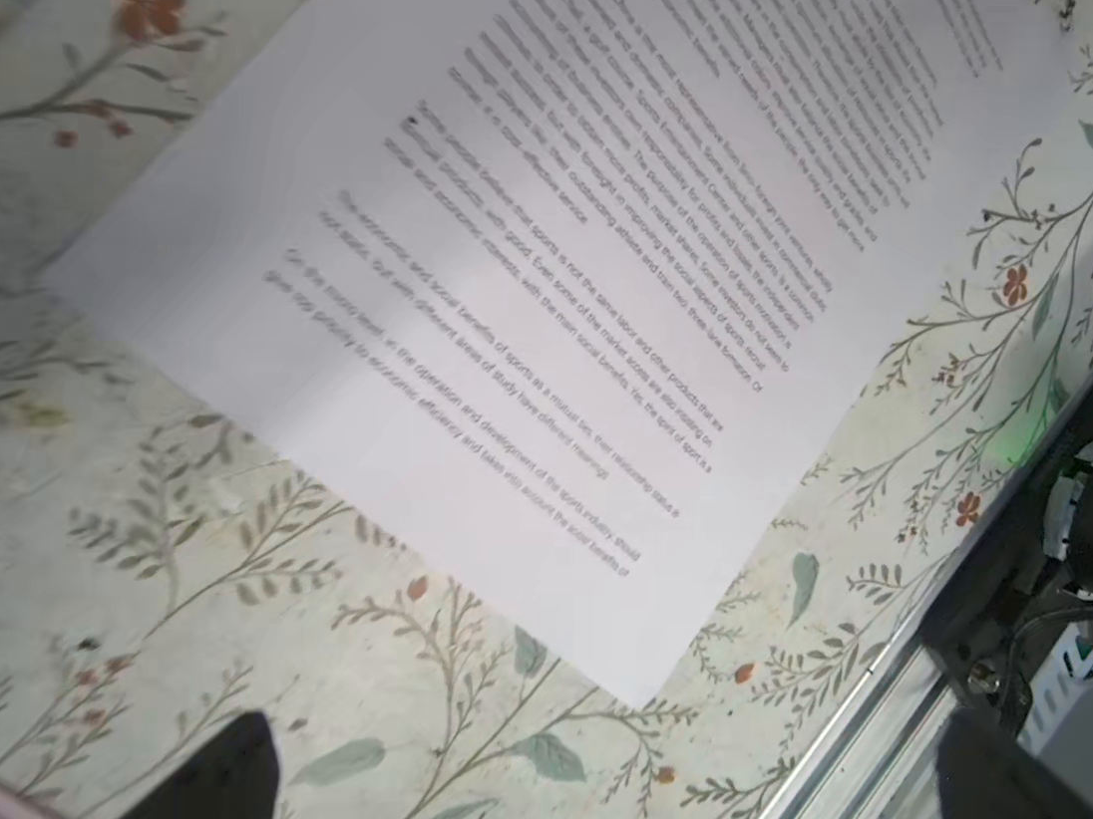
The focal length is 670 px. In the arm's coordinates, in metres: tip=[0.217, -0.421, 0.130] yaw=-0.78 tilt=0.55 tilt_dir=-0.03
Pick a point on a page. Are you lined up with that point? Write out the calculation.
Page: pixel (541, 242)
Going straight down, the gripper lands at: (439, 514)
Error right in the picture ~ 0.031 m
Error up in the picture ~ 0.074 m
Picture right, in the arm's axes = (cos(yaw), sin(yaw)) = (cos(-0.78), sin(-0.78)) = (0.711, -0.703)
Picture up, in the arm's axes = (-sin(yaw), cos(yaw)) = (0.703, 0.711)
Move = error right * picture right + error up * picture up = 0.031 * (0.711, -0.703) + 0.074 * (0.703, 0.711) = (0.074, 0.031) m
New position = tip + move = (0.217, -0.421) + (0.074, 0.031) = (0.291, -0.390) m
Length of the move = sqrt(0.074**2 + 0.031**2) = 0.080 m
Lined up (within 0.02 m)? 0.080 >= 0.02, so no
